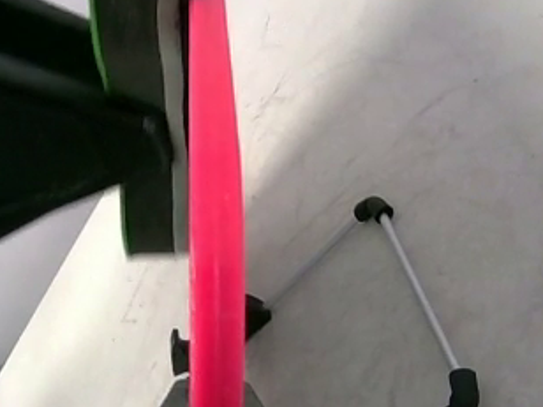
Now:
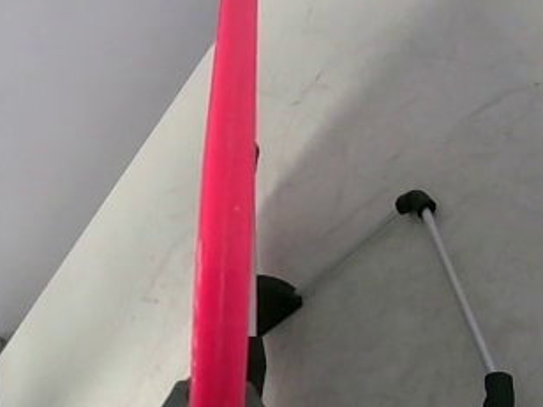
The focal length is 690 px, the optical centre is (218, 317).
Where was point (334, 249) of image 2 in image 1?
[296, 256]
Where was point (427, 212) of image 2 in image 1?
[384, 217]
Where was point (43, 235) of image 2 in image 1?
[26, 266]
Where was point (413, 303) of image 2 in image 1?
[371, 302]
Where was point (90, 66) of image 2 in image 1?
hidden
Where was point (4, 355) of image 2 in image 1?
out of view
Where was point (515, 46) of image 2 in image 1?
[454, 46]
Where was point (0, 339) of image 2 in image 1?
out of view
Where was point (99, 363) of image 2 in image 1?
[84, 387]
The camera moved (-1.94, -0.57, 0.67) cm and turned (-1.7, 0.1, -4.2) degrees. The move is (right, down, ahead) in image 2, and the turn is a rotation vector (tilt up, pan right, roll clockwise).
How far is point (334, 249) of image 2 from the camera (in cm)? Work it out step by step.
In image 1: (296, 256)
Lens distortion: small
Without the rotation = (296, 256) rotated by (1.7, -0.1, 4.2) degrees = (300, 241)
Disparity in x = 300 − 334 = -34 px
Pixels from centre = 300 − 218 = 82 px
Depth = (focal length × move right − pixels from centre × move ahead) ÷ disparity = (690 × (-1.94) − 82 × 0.67) ÷ (-34) = (-1338.6 − 54.94) ÷ (-34) = -1393.54 ÷ (-34) = 41.0 cm
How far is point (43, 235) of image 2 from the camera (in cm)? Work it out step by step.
In image 1: (26, 266)
Lens distortion: small
Without the rotation = (26, 266) rotated by (1.7, -0.1, 4.2) degrees = (29, 231)
Disparity in x = 29 − 43 = -14 px
Pixels from centre = 29 − 218 = -189 px
Depth = (focal length × move right − pixels from centre × move ahead) ÷ disparity = (690 × (-1.94) − (-189) × 0.67) ÷ (-14) = (-1338.6 − (-126.63)) ÷ (-14) = -1211.97 ÷ (-14) = 86.6 cm
